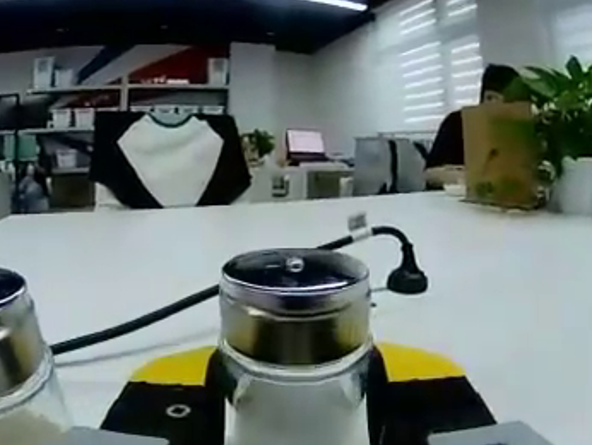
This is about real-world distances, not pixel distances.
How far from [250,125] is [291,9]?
1707mm

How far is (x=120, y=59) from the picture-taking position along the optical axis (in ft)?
13.41

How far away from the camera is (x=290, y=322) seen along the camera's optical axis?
0.282 ft

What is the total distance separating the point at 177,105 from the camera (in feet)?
14.18

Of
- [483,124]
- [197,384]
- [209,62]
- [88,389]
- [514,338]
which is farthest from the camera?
[209,62]

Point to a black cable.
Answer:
(129, 326)

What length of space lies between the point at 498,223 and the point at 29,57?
17.659ft

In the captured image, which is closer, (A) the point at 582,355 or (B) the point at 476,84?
(A) the point at 582,355

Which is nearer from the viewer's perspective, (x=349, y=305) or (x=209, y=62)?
(x=349, y=305)

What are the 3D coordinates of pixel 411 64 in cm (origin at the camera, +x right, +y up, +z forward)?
(118.1, 158.9, 326.9)

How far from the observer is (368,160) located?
233.1 cm

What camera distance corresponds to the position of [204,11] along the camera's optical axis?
4.09 metres

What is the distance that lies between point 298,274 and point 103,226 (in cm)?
57.9

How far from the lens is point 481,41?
7.810ft

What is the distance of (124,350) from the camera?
20.1 centimetres

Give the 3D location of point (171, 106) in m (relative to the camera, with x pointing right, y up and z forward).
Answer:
(-1.617, 1.471, 4.296)

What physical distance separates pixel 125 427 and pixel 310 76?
5470 millimetres

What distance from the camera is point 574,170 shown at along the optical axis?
603 millimetres

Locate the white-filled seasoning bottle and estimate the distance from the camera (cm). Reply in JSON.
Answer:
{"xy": [291, 373], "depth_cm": 8.7}
